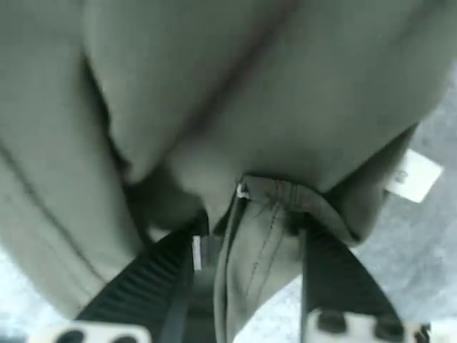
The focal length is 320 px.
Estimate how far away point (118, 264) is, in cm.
12.3
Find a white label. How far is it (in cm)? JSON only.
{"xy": [414, 175], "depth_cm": 12.7}
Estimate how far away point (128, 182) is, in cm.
11.2
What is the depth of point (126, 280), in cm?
9.4
